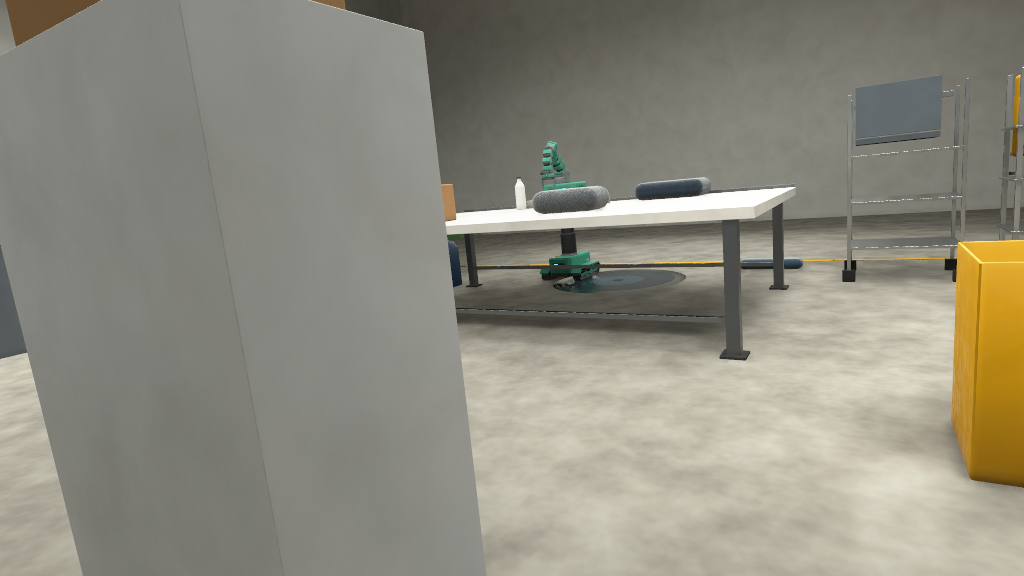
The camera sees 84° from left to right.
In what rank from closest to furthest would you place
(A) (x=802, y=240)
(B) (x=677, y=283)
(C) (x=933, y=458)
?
(C) (x=933, y=458), (B) (x=677, y=283), (A) (x=802, y=240)

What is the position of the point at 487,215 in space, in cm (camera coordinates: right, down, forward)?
(-20.3, -60.1, 473.1)

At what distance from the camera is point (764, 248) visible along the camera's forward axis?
6.749m

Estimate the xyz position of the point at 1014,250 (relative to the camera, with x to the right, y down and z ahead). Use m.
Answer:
(1.644, -0.123, 1.866)

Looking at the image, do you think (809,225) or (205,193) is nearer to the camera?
(205,193)

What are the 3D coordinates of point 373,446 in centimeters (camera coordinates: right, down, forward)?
(-25.2, 28.8, 103.7)

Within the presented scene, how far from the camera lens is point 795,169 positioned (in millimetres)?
9740

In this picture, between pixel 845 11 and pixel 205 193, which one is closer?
pixel 205 193

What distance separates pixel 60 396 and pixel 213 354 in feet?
2.022

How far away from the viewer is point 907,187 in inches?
353.65

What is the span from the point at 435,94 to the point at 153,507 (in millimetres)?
13194

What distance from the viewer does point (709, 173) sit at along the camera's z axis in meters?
10.474

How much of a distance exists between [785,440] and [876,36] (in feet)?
30.647

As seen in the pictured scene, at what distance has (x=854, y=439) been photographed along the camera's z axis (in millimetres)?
1993

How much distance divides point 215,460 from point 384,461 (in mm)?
283

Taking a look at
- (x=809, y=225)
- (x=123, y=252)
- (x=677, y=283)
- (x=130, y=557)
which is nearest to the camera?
(x=123, y=252)

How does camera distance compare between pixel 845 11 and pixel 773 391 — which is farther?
pixel 845 11

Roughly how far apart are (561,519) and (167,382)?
115.8 cm

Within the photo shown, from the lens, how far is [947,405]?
2.185 meters

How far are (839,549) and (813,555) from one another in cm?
7.4

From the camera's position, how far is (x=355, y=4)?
12.138m

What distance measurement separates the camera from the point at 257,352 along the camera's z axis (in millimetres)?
837

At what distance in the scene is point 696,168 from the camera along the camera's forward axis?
10575 mm
